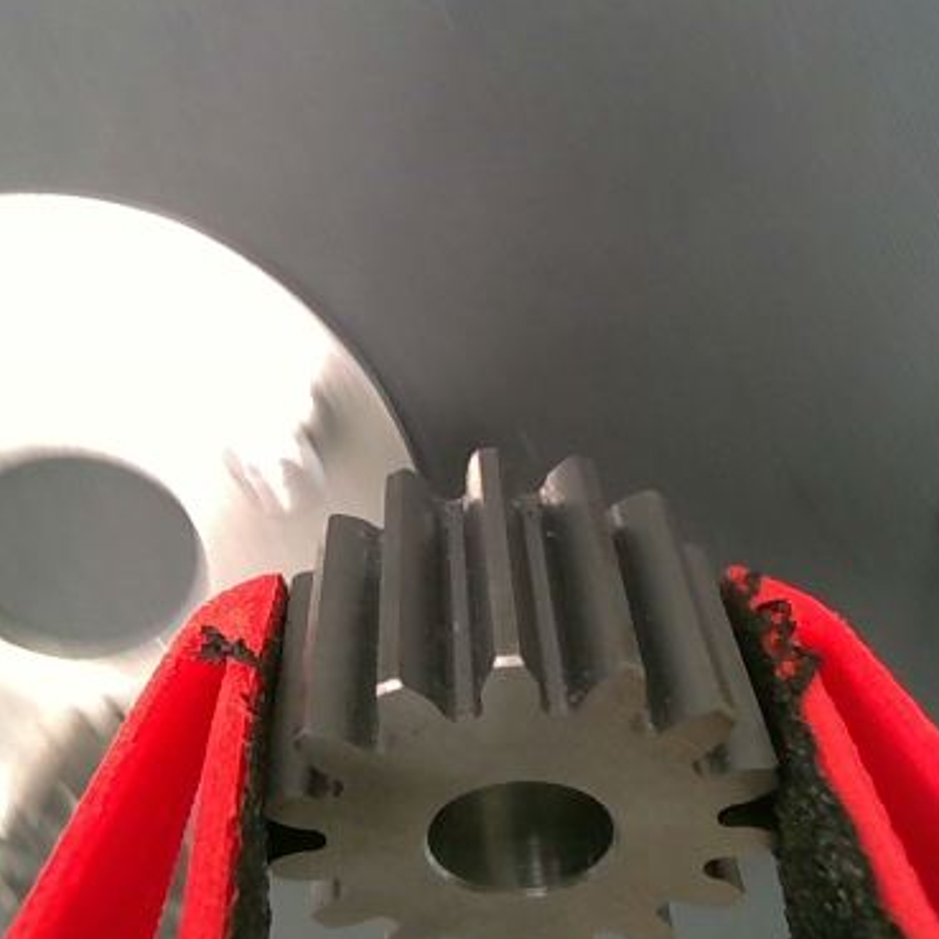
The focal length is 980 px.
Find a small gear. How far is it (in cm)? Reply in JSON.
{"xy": [520, 757], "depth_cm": 7.5}
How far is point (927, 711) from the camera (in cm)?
21.5
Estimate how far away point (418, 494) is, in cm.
9.1
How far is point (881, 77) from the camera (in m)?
0.18
